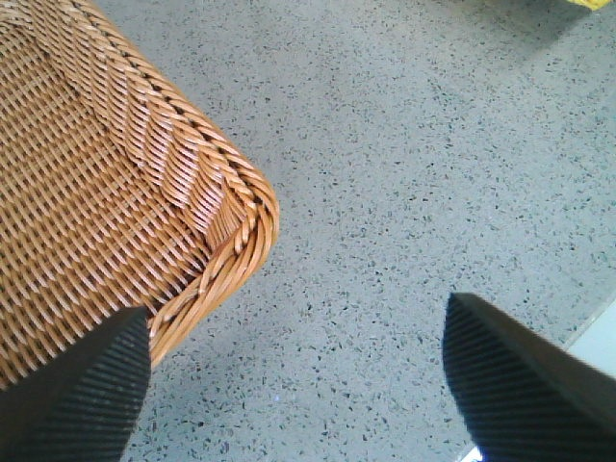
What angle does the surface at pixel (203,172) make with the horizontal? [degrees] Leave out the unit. 66
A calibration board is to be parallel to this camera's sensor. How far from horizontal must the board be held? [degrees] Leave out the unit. 24
